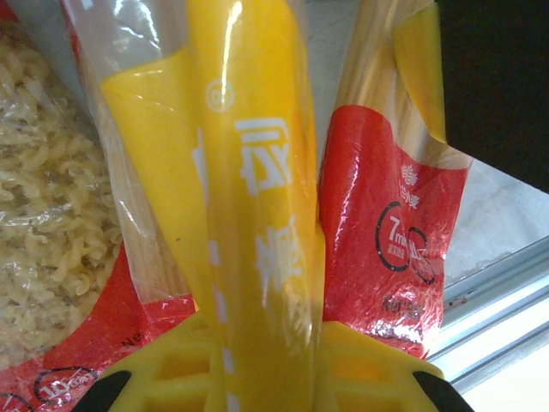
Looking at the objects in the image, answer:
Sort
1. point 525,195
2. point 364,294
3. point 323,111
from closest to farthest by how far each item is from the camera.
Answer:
point 364,294 → point 323,111 → point 525,195

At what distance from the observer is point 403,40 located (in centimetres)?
8.8

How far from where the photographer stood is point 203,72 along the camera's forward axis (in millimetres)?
58

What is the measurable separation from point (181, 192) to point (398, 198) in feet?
0.21

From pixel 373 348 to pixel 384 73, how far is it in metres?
0.07

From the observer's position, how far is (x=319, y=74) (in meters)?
0.16

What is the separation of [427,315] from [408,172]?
46 millimetres

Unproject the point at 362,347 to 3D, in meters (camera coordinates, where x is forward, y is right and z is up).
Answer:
(0.071, 0.020, -0.030)

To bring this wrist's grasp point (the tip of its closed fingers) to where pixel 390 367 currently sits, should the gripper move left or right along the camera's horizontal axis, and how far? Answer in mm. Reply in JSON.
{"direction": "right", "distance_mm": 22}

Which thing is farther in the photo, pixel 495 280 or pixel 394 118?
pixel 495 280

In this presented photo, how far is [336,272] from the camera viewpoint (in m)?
0.09

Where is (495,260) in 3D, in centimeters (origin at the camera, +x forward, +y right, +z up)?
(21.8, 14.8, -3.5)

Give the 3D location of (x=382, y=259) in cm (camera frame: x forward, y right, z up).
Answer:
(9.8, 3.3, -1.5)

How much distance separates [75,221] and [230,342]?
8.5 centimetres

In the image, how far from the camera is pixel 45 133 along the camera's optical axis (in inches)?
4.28

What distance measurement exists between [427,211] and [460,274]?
0.13m

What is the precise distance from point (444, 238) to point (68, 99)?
0.452ft

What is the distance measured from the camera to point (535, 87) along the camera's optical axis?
6.6 centimetres

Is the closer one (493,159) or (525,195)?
(493,159)

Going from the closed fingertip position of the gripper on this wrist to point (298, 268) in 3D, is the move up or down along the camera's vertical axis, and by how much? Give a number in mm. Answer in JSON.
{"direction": "up", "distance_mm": 24}

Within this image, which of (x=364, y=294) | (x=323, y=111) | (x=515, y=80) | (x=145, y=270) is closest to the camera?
(x=515, y=80)

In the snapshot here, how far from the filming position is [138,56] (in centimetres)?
8.1

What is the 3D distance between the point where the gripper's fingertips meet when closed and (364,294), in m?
0.03

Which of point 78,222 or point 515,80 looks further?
point 78,222

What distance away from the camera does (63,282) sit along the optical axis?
120 millimetres

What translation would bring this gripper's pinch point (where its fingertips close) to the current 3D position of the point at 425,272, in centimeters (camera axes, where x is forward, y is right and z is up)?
(1.6, 5.0, 1.4)

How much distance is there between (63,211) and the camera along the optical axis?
0.376 feet
